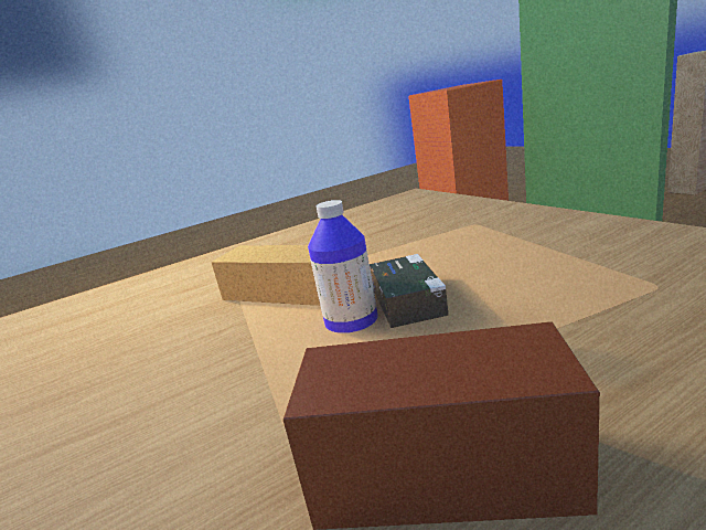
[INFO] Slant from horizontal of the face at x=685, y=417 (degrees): 0 degrees
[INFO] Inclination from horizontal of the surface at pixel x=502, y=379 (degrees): 0 degrees
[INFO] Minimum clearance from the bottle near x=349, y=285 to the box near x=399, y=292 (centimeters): 0.8 cm
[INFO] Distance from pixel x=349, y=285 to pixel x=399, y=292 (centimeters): 6.0 cm
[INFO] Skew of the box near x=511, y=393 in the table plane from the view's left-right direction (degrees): 5 degrees
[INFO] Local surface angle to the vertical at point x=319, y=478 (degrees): 0 degrees
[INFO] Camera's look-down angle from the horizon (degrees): 20 degrees
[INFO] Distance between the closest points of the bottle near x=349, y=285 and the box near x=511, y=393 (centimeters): 18.2 cm
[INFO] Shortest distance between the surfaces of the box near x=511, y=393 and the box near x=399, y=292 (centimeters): 18.1 cm
